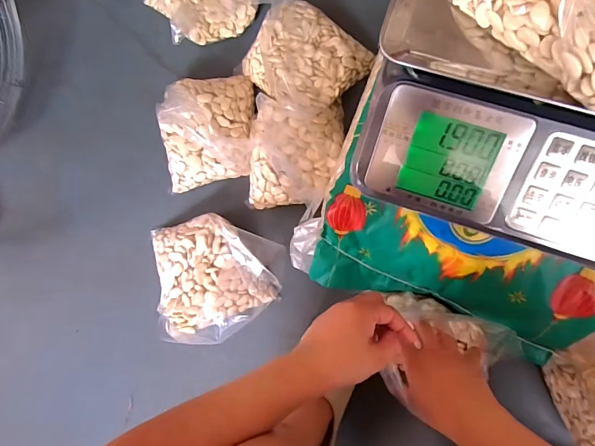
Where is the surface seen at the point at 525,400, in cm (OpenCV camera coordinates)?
(34.8, 27.0, 58.4)

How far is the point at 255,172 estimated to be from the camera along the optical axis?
1.948 feet

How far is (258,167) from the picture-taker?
58.5 cm

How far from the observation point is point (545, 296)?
1.506 ft

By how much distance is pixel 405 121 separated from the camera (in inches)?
15.70

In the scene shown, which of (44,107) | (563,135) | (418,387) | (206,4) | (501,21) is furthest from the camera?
(44,107)

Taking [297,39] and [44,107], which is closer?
[297,39]

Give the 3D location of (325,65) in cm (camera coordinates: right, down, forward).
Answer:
(4.1, -23.3, 57.2)

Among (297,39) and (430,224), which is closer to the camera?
(430,224)

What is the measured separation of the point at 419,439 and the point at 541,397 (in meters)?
0.195

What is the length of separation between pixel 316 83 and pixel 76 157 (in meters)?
0.456

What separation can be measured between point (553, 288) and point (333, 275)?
27.3cm

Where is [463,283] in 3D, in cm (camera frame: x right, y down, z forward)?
(20.8, 7.5, 48.1)

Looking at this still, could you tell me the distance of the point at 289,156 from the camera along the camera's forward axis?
577mm

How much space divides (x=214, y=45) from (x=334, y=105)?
244mm

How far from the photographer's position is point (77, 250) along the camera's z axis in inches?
29.47

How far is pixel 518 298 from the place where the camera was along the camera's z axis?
18.38 inches

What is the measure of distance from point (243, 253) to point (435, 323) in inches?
11.10

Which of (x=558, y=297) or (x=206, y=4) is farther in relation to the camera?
(x=206, y=4)

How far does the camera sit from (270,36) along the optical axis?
577 millimetres

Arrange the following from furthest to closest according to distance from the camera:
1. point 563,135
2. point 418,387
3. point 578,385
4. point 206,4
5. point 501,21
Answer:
1. point 206,4
2. point 578,385
3. point 418,387
4. point 563,135
5. point 501,21

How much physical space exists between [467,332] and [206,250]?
1.292 ft

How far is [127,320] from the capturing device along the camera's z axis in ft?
2.748
